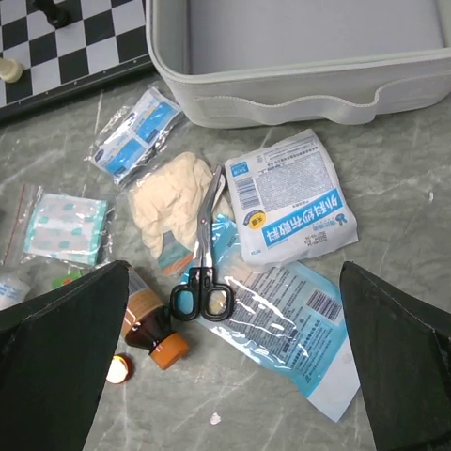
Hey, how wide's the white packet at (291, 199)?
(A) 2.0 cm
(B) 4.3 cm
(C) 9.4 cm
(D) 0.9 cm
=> (C)
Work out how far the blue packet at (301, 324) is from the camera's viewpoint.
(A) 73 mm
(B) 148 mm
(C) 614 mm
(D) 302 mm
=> (D)
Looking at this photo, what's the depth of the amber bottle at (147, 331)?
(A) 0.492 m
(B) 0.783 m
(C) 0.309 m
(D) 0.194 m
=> (C)
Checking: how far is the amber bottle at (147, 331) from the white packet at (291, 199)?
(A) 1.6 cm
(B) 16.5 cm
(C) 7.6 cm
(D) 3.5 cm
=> (B)
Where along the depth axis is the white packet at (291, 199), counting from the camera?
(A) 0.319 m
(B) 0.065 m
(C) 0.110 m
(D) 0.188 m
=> (A)
